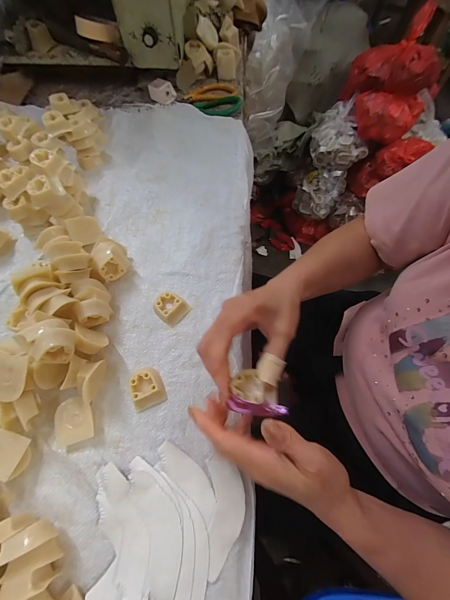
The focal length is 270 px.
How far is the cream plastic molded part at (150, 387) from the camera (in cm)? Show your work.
Edge pixels: (140, 369), (153, 406)
Real size ≈ 4.6 cm
Apparent size = sqrt((153 - 140)^2 + (406 - 369)^2) = 39 px
Depth = focal length * real size / apparent size = 270 * 4.6 / 39 = 31.8 cm
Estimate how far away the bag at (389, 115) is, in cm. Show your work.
Edge pixels: (354, 110), (423, 110)
Real size ≈ 25.1 cm
Apparent size = 423 - 354 = 69 px
Depth = focal length * real size / apparent size = 270 * 25.1 / 69 = 98.2 cm
